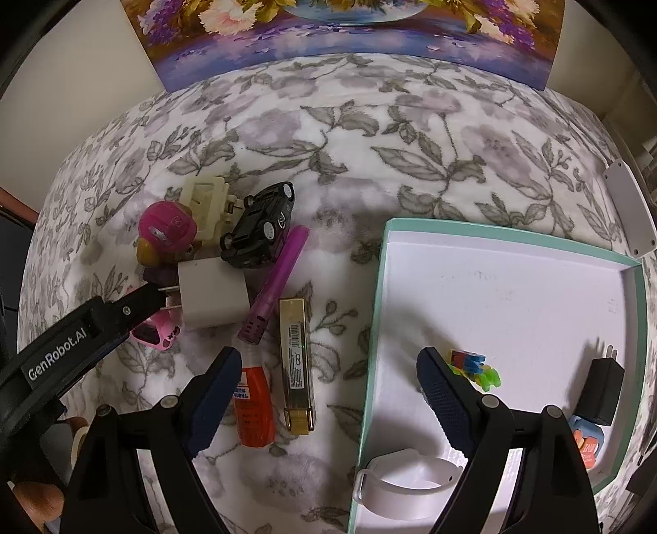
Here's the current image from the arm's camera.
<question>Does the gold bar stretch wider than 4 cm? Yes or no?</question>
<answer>No</answer>
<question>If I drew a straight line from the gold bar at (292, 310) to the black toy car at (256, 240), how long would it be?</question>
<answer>Roughly 4.4 cm</answer>
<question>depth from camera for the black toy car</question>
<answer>Roughly 13.3 cm</answer>
